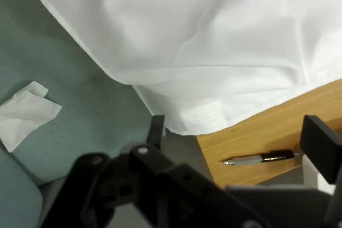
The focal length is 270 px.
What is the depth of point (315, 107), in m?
0.469
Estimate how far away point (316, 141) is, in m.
0.145
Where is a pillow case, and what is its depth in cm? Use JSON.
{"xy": [203, 32], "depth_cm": 32.6}
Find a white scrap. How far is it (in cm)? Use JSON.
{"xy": [22, 114], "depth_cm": 60.1}
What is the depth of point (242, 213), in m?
0.074
